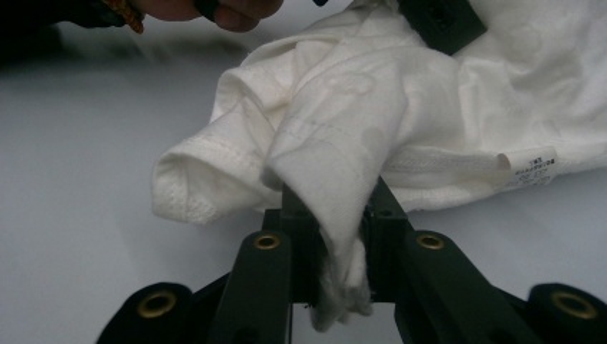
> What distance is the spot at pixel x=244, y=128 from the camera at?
Approximately 119 mm
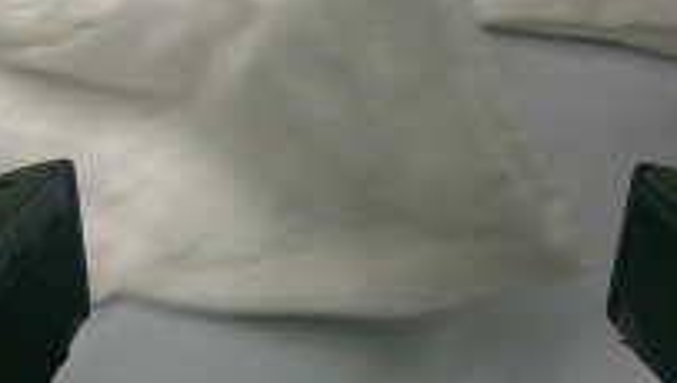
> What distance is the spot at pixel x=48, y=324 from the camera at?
Approximately 84 mm
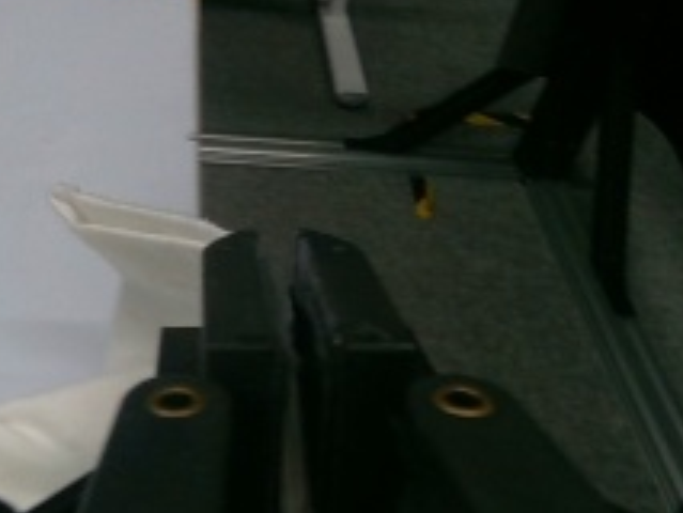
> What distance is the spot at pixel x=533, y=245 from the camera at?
Approximately 1321 mm
